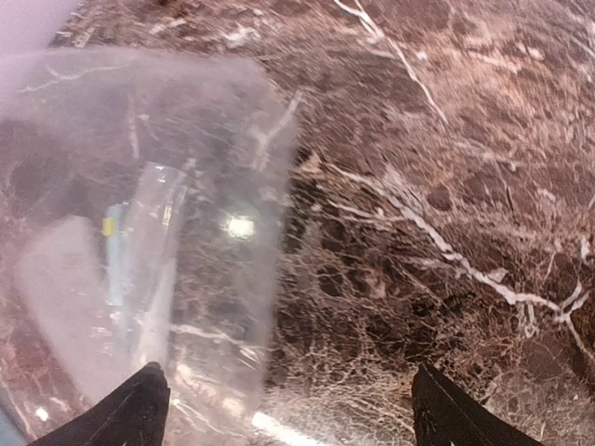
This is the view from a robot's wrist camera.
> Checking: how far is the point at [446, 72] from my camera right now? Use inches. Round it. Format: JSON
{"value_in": 8}
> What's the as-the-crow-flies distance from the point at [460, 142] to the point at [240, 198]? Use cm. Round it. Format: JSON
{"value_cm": 15}
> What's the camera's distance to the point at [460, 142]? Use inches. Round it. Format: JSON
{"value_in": 7}
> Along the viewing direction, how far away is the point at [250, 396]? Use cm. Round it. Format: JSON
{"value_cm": 18}
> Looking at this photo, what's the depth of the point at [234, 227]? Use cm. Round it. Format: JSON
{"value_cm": 21}
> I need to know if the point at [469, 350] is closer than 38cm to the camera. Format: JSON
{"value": true}
